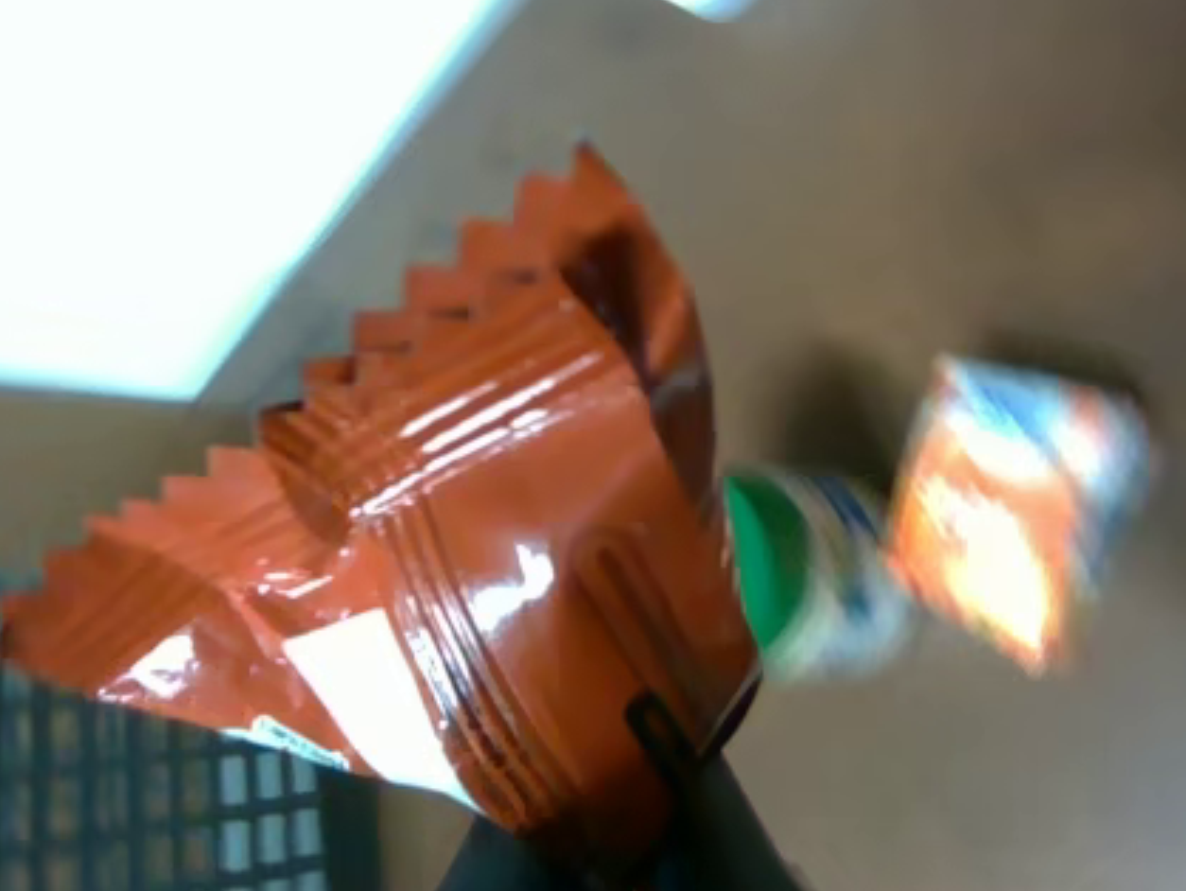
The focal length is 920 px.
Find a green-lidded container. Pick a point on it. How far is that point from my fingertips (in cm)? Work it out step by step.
Where the fingertips would meet: pixel (594, 777), depth: about 9.5 cm
Green-lidded container: pixel (827, 611), depth: about 28.2 cm
Ahead = object depth - fingertip depth = 28.2 - 9.5 = 18.7 cm
Right of the fingertips: about 7.1 cm
Down from the fingertips: about 1.8 cm
Total distance = sqrt(ahead^2 + right^2 + down^2) = sqrt(18.7^2 + 7.1^2 + 1.8^2) = 20.1 cm
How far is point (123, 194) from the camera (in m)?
0.686
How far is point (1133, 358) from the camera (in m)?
0.275
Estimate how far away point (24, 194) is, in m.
0.671
